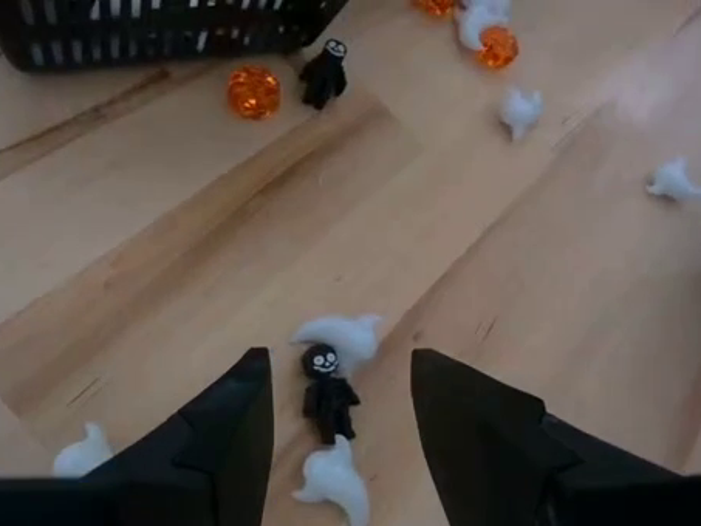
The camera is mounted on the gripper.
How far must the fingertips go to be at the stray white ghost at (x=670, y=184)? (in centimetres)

27.0 centimetres

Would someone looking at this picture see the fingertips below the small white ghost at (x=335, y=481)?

no

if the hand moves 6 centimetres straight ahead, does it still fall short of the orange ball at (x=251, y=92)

yes

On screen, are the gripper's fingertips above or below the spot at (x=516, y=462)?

above

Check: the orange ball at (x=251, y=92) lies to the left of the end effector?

yes

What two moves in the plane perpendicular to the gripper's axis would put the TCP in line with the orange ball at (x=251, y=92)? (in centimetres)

left: 3.4 centimetres / up: 5.9 centimetres

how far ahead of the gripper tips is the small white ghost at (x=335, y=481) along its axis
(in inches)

1.6 inches

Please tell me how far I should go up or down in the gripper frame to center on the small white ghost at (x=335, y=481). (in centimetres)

down: 6.7 centimetres

